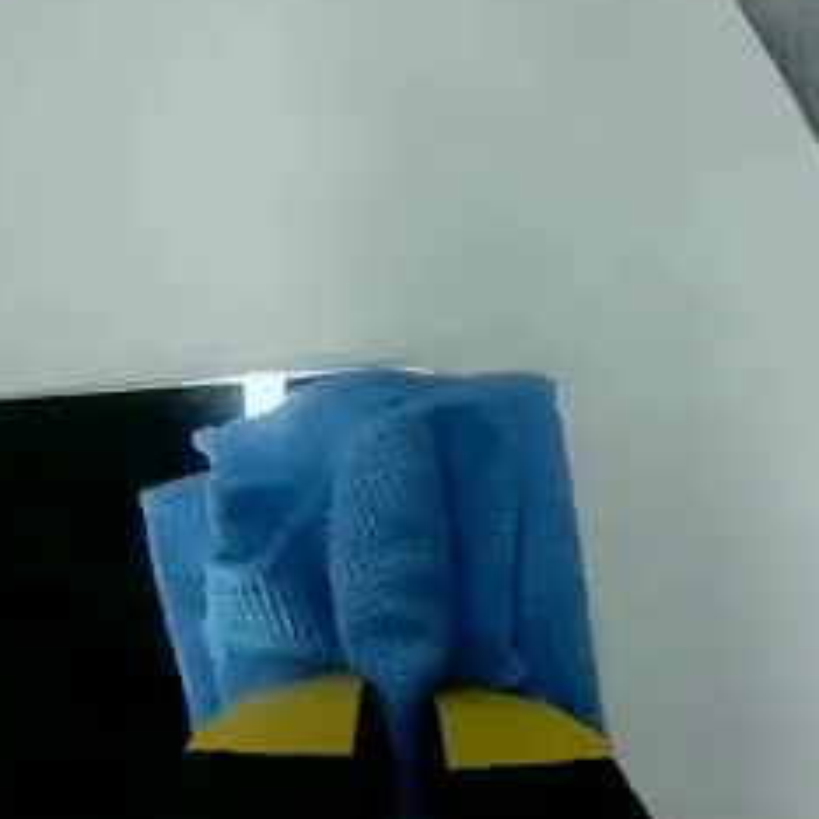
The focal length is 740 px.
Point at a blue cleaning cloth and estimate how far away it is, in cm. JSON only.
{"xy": [376, 526], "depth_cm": 11.6}
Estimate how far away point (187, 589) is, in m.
0.127
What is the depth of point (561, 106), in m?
0.192
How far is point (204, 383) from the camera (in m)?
0.160
